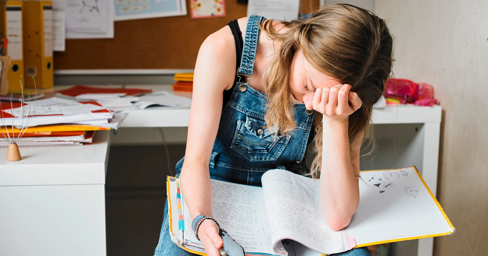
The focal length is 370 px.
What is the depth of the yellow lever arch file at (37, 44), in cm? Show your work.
Edges: (37, 0), (39, 88)
True size: about 34.0 cm
Apparent size = sqrt((39 - 37)^2 + (88 - 0)^2) = 88 px
Distance from the camera = focal length * true size / apparent size = 370 * 34.0 / 88 = 143.0 cm
